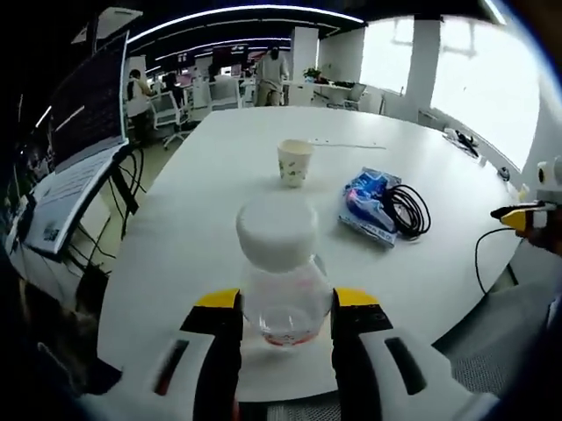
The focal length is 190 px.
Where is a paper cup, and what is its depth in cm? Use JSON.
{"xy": [291, 160], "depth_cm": 32.9}
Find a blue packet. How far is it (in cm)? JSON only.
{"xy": [362, 212], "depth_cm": 29.9}
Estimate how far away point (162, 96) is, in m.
1.780
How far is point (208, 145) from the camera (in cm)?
54.8
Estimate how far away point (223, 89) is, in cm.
206.9
